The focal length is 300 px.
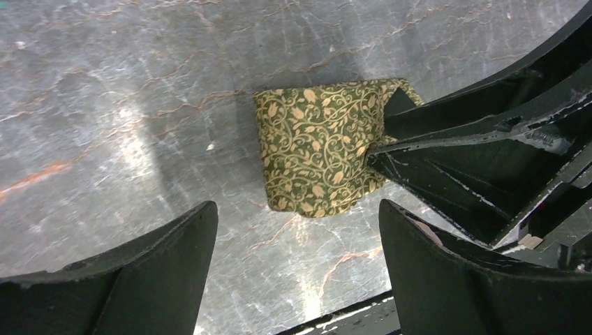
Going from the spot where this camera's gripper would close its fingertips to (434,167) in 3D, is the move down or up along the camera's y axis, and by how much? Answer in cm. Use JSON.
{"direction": "up", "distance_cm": 1.9}

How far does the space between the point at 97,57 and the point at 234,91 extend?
0.08m

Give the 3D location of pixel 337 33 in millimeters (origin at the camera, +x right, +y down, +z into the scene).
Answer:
(25, -93, 207)

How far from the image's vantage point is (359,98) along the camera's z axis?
166 millimetres

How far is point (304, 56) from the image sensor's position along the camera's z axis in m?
0.20

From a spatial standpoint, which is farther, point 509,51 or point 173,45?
point 509,51

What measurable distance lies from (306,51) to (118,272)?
0.575 ft

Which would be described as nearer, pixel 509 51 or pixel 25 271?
pixel 25 271

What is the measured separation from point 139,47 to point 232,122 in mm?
66

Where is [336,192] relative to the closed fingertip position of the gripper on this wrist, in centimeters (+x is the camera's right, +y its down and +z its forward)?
(2.2, -0.5, 2.2)

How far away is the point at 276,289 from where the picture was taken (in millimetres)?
235

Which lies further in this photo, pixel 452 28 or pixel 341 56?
pixel 452 28

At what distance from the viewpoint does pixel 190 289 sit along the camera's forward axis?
0.11 metres

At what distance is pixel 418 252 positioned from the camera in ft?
0.32

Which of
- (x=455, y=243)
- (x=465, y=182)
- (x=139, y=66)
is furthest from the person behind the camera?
(x=139, y=66)

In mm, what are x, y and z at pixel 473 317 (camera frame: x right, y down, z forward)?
(39, 34, 67)

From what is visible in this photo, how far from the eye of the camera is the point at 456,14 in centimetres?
23.6

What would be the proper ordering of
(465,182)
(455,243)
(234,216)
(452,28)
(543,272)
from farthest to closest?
(452,28), (234,216), (465,182), (455,243), (543,272)

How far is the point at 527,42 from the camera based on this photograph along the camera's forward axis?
268 millimetres

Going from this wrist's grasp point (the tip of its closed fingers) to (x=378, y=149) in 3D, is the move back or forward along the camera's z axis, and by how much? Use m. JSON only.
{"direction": "forward", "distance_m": 0.022}

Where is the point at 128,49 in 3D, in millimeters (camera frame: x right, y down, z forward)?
(-97, -67, 169)

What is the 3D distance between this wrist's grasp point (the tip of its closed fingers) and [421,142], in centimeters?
7.0

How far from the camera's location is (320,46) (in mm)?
205

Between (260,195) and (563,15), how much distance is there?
320 mm

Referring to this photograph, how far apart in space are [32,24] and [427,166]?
0.22 metres

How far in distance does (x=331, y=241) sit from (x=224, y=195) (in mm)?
94

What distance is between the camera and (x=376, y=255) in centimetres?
26.2
